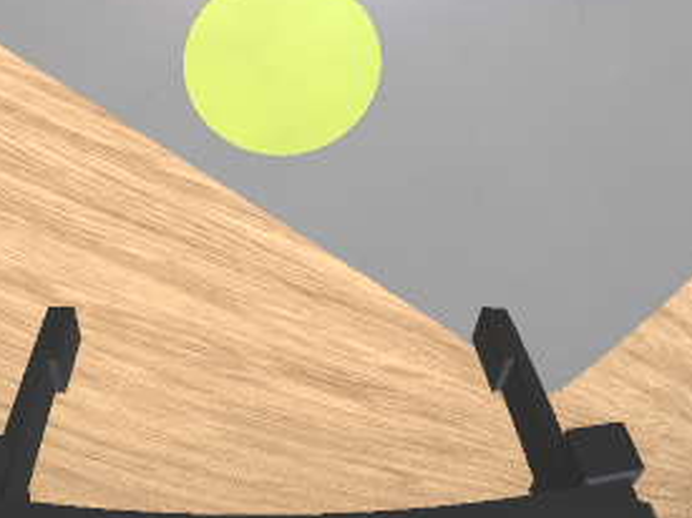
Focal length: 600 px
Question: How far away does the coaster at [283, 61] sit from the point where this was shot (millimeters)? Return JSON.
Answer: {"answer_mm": 281}

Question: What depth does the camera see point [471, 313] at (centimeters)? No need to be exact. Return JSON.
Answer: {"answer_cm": 41}

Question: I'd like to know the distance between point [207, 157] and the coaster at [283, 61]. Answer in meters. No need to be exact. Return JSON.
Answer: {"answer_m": 0.07}

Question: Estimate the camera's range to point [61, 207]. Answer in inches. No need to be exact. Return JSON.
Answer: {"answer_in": 12}

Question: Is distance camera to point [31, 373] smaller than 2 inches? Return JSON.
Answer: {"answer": false}

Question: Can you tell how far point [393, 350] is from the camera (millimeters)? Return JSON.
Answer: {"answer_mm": 425}

